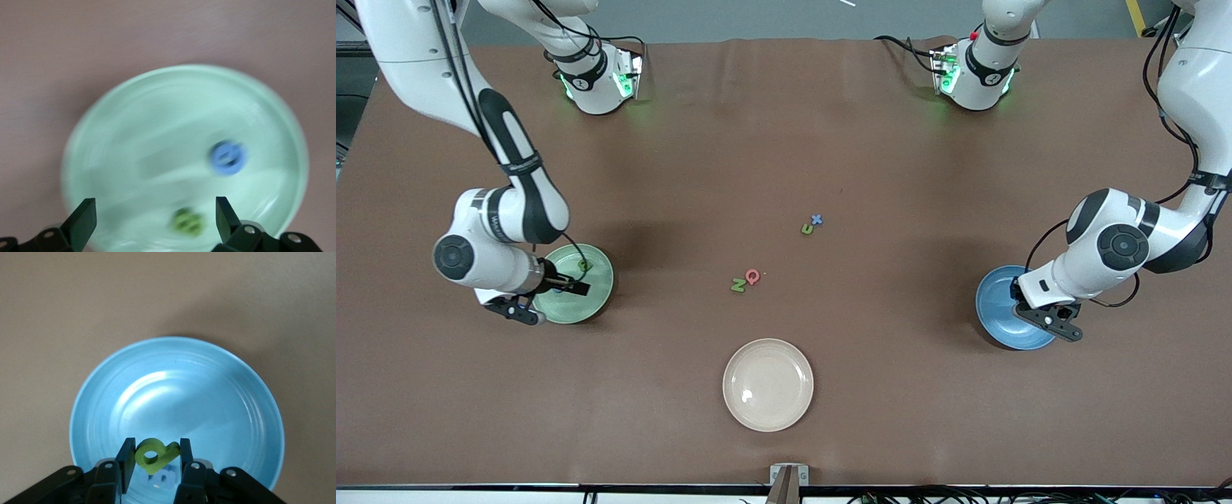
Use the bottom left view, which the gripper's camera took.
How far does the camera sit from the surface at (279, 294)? Its depth is about 185 mm.
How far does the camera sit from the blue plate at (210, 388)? Its depth is about 199 mm.
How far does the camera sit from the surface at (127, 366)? Its depth is about 197 mm.
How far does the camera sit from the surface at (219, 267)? Its depth is about 187 mm.
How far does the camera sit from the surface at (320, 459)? Its depth is about 203 mm.
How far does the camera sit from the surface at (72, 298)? Its depth is about 205 mm.
